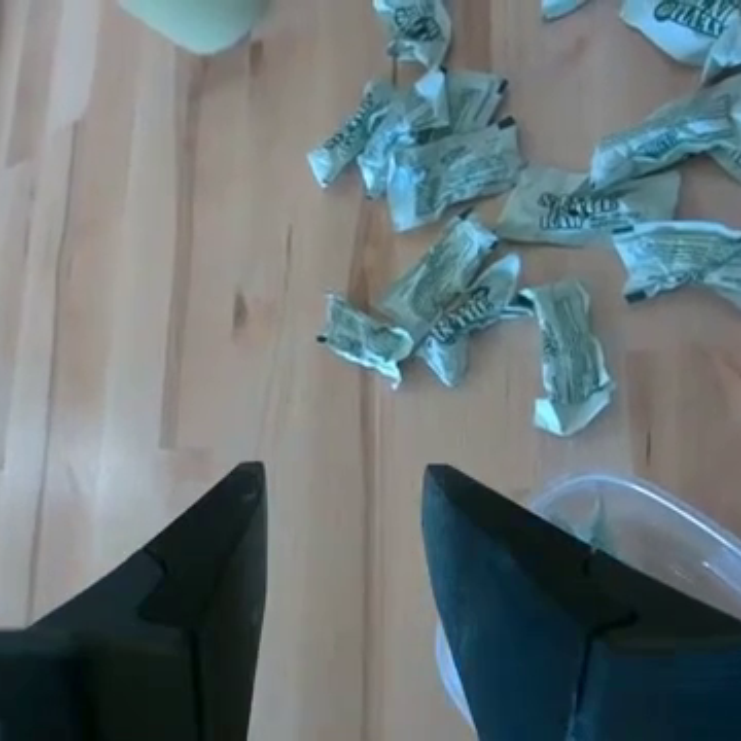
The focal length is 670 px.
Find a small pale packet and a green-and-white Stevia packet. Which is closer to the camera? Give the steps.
Small pale packet: pixel (565, 215), depth: about 24.4 cm
Green-and-white Stevia packet: pixel (707, 122), depth: about 21.7 cm
Depths: 21.7 < 24.4
Closer: green-and-white Stevia packet
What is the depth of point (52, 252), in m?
0.425
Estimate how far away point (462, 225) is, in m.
0.261
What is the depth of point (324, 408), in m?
0.293
